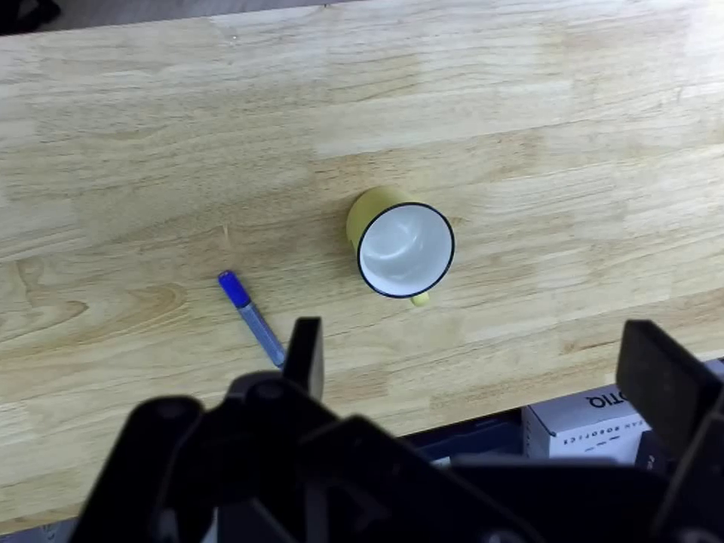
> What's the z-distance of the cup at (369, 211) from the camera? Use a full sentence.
The distance from the camera to the cup at (369, 211) comes out to 20.6 inches.
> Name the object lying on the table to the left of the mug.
a blue marker
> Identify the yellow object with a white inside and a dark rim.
an enamel-style mug
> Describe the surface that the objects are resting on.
a light wooden tabletop
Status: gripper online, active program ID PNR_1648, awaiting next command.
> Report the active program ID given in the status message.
The active program ID is PNR_1648.
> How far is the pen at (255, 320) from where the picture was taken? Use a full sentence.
The pen at (255, 320) lies at roughly 23.1 inches from the camera.
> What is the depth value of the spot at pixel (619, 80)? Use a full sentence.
The spot at pixel (619, 80) appears at a camera distance of 23.4 inches.
